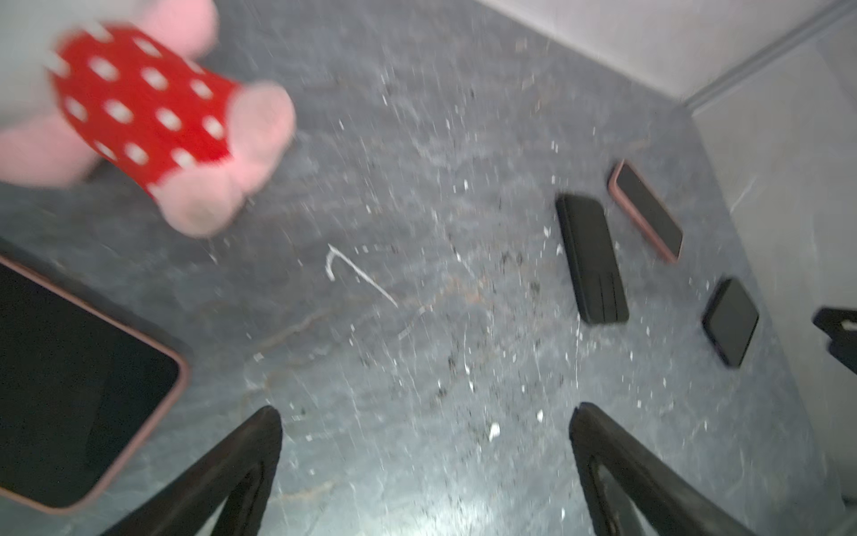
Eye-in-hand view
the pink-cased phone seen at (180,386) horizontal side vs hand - Left.
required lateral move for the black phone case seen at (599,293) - Right.
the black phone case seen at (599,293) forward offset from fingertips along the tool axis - 23 cm.
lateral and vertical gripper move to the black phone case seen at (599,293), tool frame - Right: 20 cm, then down: 10 cm.
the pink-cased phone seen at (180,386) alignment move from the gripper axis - Left: 14 cm, then down: 5 cm.
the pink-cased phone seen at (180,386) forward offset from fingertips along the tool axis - 6 cm.
